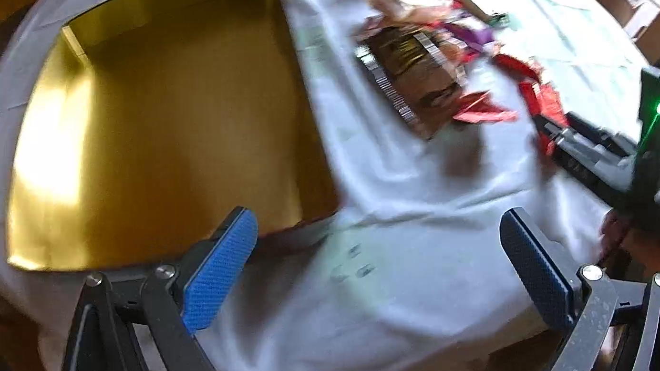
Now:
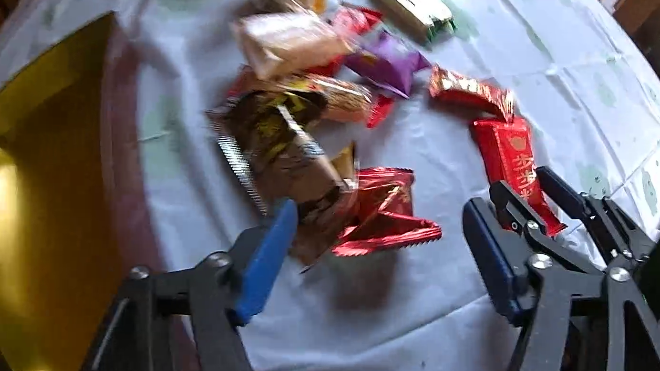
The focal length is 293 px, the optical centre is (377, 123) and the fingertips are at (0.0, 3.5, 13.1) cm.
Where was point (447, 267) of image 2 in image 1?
[514, 161]
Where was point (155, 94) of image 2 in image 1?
[300, 22]
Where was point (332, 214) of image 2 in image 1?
[451, 100]
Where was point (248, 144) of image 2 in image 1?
[386, 59]
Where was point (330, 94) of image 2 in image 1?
[439, 39]
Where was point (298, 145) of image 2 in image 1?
[432, 55]
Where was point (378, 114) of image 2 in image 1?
[465, 59]
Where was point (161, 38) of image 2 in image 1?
out of view
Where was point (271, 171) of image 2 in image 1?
[408, 72]
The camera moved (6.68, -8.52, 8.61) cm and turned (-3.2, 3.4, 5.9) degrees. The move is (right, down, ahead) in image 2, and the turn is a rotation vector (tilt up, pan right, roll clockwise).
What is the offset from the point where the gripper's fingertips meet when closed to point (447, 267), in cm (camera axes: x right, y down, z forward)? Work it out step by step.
Match in image 1: (514, 161)
Lens distortion: too large to triangulate
Depth by eye ≈ 17.1 cm
Right of the camera ≈ 4.6 cm
Down from the camera ≈ 9.4 cm
From the fingertips = (right, down, depth) - fingertips = (4.6, 9.4, 17.1) - (0.0, 3.5, 13.1) = (4.6, 5.9, 4.0) cm
Between the fingers? no
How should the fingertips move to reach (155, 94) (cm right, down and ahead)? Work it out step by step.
Match in image 1: (300, 22)
Lens distortion: too large to triangulate
Depth by eye ≈ 18.4 cm
Right of the camera ≈ -17.7 cm
Down from the camera ≈ -2.3 cm
From the fingertips = (right, down, depth) - fingertips = (-17.7, -2.3, 18.4) - (0.0, 3.5, 13.1) = (-17.7, -5.8, 5.3) cm
Between the fingers? no
